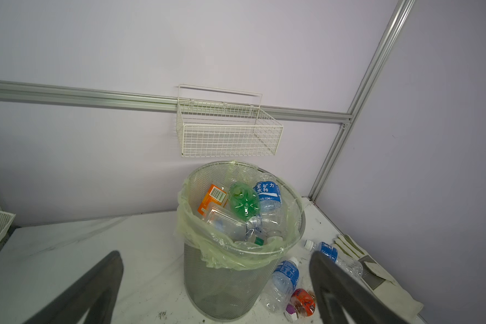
> Question for the scene: gripper goes 100mm ahead in its facing direction — is the bin located at (230, 279) still beyond it?
Yes.
> Gripper needs to go left or right to reach the bin located at (230, 279)? Tell me briefly.
Hmm, right.
> What's the image-vertical offset of the bin located at (230, 279) from the gripper's line in the wrist camera (millimetres)? Tell me briefly.
Go 269mm down.
